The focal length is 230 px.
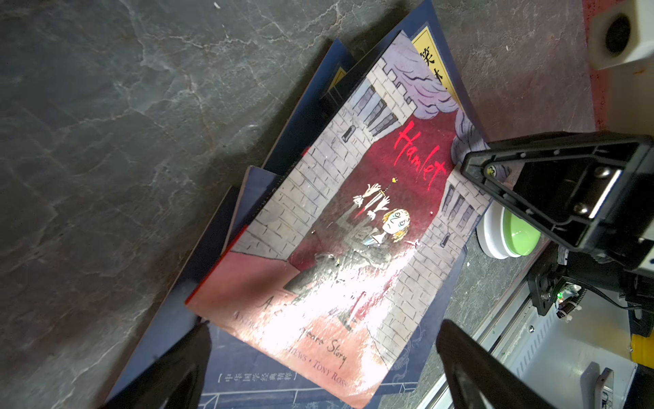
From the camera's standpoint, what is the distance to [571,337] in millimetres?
408

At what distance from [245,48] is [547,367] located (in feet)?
1.874

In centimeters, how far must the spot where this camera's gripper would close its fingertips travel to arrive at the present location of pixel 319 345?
5.5

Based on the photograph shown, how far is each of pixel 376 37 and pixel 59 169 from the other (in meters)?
0.226

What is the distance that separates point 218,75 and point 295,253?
113mm

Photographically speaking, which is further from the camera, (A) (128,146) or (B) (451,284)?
(B) (451,284)

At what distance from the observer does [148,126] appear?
0.127 meters

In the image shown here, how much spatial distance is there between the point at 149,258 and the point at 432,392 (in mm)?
288

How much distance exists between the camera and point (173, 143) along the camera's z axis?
13.2cm

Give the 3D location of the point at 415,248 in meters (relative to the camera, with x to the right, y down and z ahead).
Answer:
(0.065, 0.031, 0.163)

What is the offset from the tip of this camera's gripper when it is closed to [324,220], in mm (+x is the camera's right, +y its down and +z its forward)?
(0, -41, 44)

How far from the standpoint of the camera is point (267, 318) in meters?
0.128

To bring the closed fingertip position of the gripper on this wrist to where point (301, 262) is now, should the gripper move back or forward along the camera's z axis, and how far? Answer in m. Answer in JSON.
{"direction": "forward", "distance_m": 0.040}

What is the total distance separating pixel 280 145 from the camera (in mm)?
146

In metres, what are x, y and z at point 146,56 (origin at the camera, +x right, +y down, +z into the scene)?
(-0.097, -0.075, 0.125)

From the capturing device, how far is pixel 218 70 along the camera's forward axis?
142 mm

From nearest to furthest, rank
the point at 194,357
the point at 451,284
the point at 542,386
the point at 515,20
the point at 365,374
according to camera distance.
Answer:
the point at 194,357
the point at 365,374
the point at 451,284
the point at 515,20
the point at 542,386

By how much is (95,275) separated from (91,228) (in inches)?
0.90

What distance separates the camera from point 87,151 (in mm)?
116

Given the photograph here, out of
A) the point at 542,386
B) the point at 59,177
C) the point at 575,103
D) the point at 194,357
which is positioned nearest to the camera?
the point at 194,357

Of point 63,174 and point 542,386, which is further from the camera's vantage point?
point 542,386

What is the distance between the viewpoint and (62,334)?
0.113 m

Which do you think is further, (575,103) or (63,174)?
(575,103)

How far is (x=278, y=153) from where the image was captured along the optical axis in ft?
0.477

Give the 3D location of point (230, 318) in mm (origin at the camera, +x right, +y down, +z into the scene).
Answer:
(-49, 57, 120)

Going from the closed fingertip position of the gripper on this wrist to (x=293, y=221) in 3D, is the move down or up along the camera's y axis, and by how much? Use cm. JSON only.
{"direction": "up", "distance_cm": 4.0}

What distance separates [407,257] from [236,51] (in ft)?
0.561
